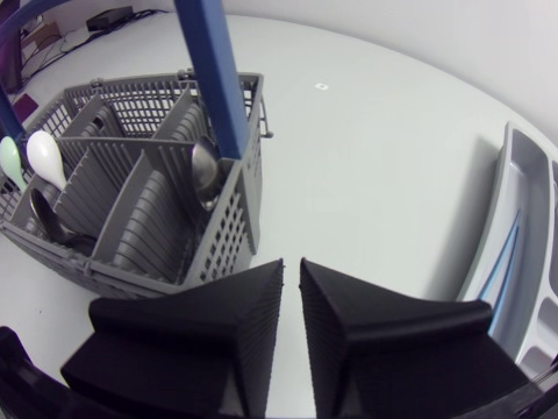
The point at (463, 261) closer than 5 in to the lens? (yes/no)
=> no
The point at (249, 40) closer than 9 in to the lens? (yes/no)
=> no
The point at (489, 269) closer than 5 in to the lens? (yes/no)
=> no
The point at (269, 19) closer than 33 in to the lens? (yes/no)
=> yes
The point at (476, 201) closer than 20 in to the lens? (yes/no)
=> yes
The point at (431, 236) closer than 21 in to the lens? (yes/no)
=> yes
